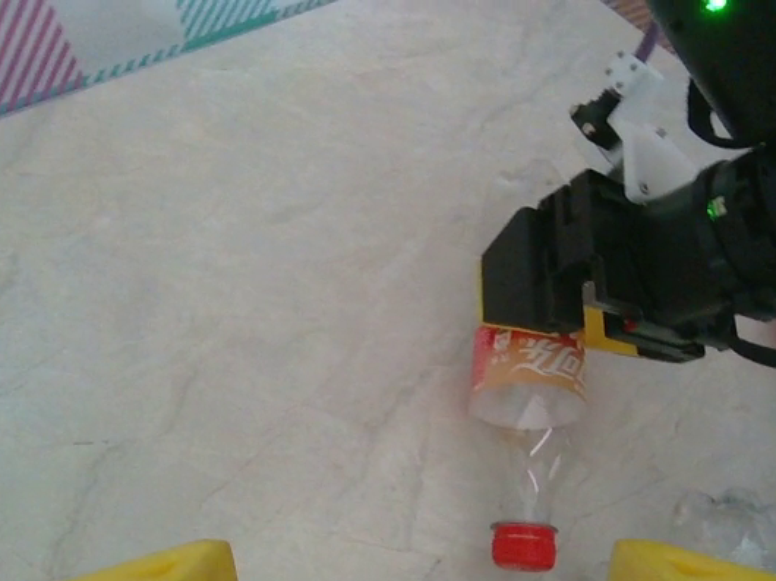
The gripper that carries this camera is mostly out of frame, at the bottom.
> How much further along its pointing direction must the tool tip go to reach the level of the orange label, in mm?
190 millimetres
> Is the orange label on the gripper's right or left side?
right
